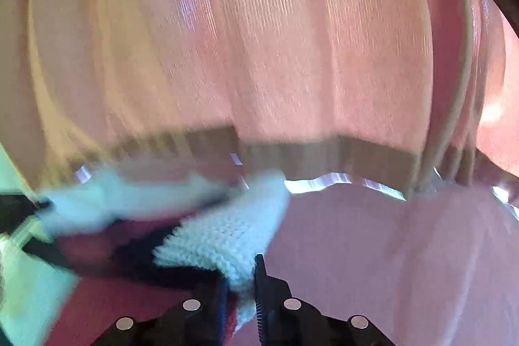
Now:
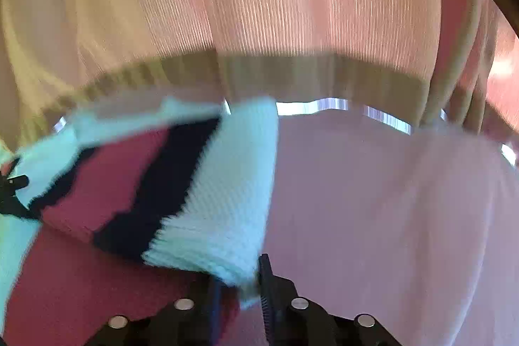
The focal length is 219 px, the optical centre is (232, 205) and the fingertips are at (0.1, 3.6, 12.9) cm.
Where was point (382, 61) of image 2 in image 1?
[380, 140]
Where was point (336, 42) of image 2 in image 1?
[340, 126]
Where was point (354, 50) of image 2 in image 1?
[356, 132]
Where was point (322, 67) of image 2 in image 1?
[327, 147]
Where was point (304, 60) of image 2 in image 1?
[312, 143]
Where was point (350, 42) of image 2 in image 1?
[352, 125]
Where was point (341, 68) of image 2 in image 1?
[345, 148]
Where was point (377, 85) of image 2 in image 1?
[375, 159]
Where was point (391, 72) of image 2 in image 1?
[387, 148]
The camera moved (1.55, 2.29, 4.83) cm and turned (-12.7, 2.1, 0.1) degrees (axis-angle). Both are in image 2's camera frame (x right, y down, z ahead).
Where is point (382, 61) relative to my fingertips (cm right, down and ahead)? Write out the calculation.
In image 1: (380, 140)
Lens distortion: too large to triangulate
Estimated depth ≈ 15.2 cm
Right of the camera ≈ 15.9 cm
Down from the camera ≈ -15.2 cm
Offset = (right, down, depth) − fingertips = (15.9, -15.2, 15.2) − (0.1, 3.6, 12.9) = (15.8, -18.8, 2.3) cm
Is that point where the fingertips would close? no
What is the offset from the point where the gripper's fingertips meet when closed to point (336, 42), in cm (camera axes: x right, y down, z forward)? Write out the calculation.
In image 1: (340, 126)
Lens distortion: too large to triangulate
Estimated depth ≈ 16.4 cm
Right of the camera ≈ 11.0 cm
Down from the camera ≈ -17.2 cm
Offset = (right, down, depth) − fingertips = (11.0, -17.2, 16.4) − (0.1, 3.6, 12.9) = (10.9, -20.8, 3.5) cm
Is that point where the fingertips would close? no
